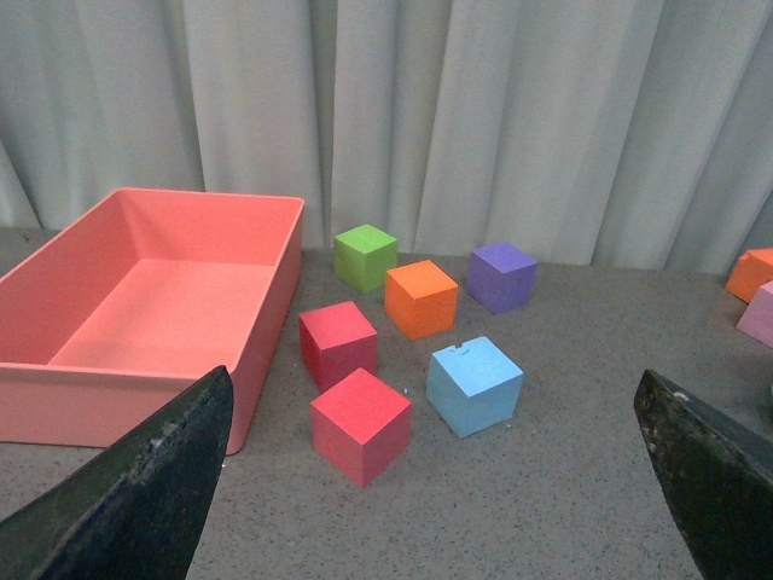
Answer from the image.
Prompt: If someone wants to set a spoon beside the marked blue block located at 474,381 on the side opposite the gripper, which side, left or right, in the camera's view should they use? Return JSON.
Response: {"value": "right"}

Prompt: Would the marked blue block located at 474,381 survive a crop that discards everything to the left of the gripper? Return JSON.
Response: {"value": "yes"}

